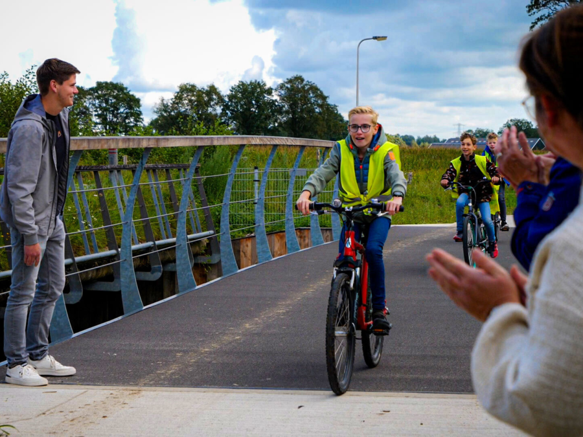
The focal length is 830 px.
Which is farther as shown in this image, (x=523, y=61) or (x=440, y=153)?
(x=440, y=153)

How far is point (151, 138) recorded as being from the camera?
7534 mm

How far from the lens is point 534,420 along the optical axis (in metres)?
1.31

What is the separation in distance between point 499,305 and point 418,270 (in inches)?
357

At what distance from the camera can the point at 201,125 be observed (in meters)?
21.8

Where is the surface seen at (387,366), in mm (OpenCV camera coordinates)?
(662, 1028, 5743)

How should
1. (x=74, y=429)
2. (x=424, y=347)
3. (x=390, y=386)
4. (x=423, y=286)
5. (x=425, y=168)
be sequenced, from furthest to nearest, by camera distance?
1. (x=425, y=168)
2. (x=423, y=286)
3. (x=424, y=347)
4. (x=390, y=386)
5. (x=74, y=429)

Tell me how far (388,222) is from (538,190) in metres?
3.22

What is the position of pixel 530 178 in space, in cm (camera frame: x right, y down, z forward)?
(73, -12, 254)

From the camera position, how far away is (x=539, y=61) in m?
1.36

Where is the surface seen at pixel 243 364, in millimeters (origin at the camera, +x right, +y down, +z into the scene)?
(-335, 1027, 5852)

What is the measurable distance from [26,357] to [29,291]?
0.43 m

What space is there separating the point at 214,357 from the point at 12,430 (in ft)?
6.74

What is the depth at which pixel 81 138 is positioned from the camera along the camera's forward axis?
651 cm

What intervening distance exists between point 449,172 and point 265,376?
20.2ft

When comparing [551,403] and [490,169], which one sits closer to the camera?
[551,403]

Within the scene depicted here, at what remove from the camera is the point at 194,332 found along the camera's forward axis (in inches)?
273

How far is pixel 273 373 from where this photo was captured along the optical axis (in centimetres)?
559

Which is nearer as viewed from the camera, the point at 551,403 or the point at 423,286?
the point at 551,403

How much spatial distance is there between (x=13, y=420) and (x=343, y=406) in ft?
5.76

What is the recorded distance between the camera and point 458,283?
1.54 metres

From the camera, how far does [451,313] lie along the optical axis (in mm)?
7586

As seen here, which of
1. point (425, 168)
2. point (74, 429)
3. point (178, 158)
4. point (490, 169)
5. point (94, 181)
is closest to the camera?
point (74, 429)
